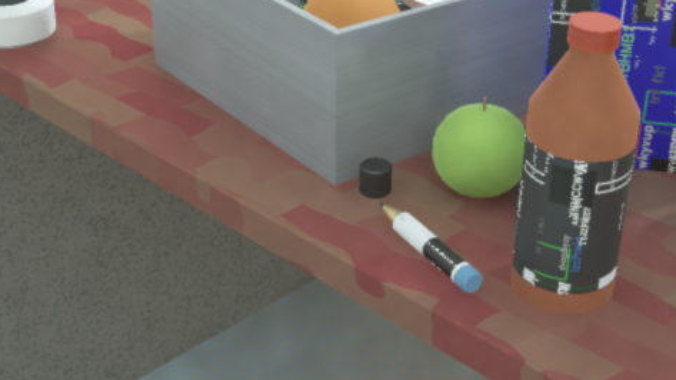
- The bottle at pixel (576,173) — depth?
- 26.1in
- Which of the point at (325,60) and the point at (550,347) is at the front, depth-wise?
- The point at (550,347)
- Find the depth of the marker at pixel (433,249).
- 29.6in
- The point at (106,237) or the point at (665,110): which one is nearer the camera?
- The point at (665,110)
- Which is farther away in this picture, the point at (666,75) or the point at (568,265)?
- The point at (666,75)
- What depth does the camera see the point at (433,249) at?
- 29.6in
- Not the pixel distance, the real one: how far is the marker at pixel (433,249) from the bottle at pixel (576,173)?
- 5.0in
